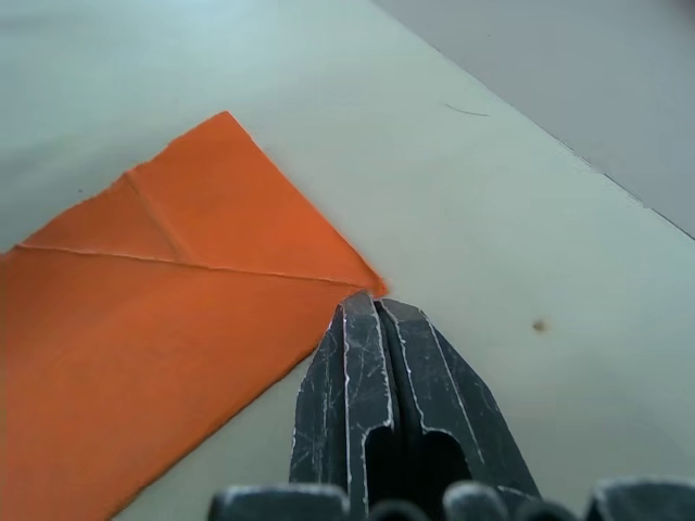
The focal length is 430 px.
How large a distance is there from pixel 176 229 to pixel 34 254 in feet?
0.132

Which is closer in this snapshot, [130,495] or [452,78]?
[130,495]

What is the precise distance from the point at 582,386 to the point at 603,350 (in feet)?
0.037

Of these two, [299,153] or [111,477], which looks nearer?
[111,477]

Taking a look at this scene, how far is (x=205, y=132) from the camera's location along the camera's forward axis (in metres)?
0.146

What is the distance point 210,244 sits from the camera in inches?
4.60

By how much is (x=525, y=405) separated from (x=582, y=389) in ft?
0.046

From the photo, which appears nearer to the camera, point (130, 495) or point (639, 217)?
point (130, 495)

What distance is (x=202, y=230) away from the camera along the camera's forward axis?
0.392ft

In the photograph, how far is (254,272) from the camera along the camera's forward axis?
0.111 meters

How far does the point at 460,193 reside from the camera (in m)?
0.126

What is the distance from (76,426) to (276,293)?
52 millimetres

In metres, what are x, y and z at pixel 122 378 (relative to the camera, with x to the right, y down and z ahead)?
(-0.052, 0.028, 0.097)

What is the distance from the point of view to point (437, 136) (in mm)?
139

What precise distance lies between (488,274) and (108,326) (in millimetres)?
97

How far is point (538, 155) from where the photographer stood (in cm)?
13.1

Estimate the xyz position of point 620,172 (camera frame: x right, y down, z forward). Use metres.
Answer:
(0.081, -0.025, 0.125)

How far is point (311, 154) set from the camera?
0.456 ft

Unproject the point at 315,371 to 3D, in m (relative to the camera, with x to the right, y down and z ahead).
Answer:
(-0.005, 0.019, 0.072)

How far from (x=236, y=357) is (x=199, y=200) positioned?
0.169 feet

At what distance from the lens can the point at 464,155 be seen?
133 mm
